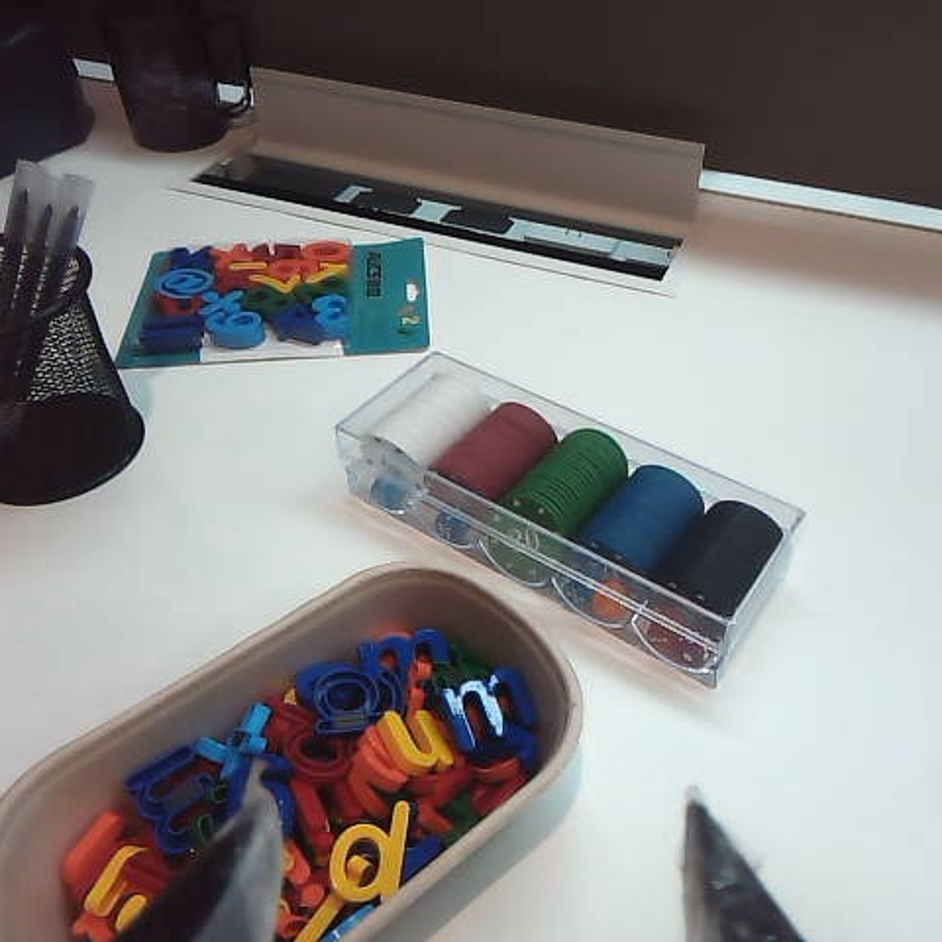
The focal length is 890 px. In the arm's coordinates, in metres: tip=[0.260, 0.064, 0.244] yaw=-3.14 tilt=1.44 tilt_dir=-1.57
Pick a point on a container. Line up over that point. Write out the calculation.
Container: pixel (16, 375)
Spot straight below the gripper: below the picture
Offset right in the picture ≈ -0.229 m
Offset up in the picture ≈ 0.269 m
Picture right, in the arm's axes = (cos(yaw), sin(yaw)) = (cos(-3.14), sin(-3.14)) = (-1.000, -0.002)
Picture up, in the arm's axes = (-sin(yaw), cos(yaw)) = (0.002, -1.000)
Move = offset right · picture right + offset up · picture up = -0.229 · (-1.000, -0.002) + 0.269 · (0.002, -1.000) = (0.230, -0.269) m
Goal = tip + move = (0.260, 0.064) + (0.230, -0.269) = (0.490, -0.205) m
Length of the move = √(0.230² + (-0.269)²) = 0.354 m
Lined up before the move (within 0.02 m)? 0.354 ≥ 0.02, so no
